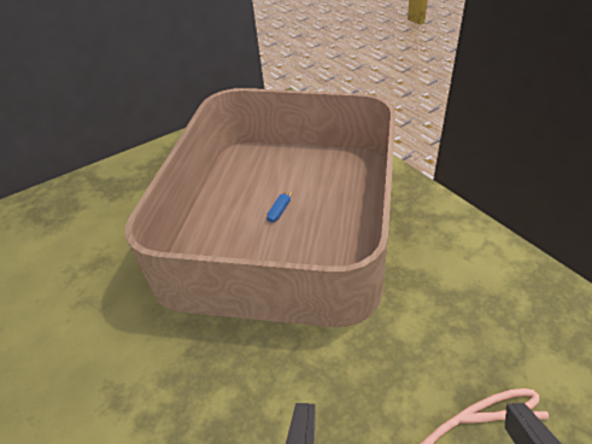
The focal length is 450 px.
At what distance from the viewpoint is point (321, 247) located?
1.220ft

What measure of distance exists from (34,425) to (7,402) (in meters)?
0.028

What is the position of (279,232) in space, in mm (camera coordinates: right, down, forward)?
(-14, 9, 389)

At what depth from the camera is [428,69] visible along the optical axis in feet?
6.414

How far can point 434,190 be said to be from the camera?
1.371 feet

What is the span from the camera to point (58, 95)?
521 millimetres

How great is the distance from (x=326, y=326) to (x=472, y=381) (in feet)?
0.342

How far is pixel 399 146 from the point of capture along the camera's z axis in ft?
5.122

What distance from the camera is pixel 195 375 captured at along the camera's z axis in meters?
0.302

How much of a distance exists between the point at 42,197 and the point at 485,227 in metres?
0.410

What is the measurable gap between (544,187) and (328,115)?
45.9 cm

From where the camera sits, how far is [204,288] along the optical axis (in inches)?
12.36

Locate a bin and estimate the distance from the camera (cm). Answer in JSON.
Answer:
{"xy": [239, 193], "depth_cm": 43.0}

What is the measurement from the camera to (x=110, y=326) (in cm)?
33.7

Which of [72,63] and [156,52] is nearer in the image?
[72,63]

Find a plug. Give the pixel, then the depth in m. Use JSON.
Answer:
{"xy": [279, 206], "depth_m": 0.400}

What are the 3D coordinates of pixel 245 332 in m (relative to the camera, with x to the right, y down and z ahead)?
(-0.035, 0.079, 0.323)
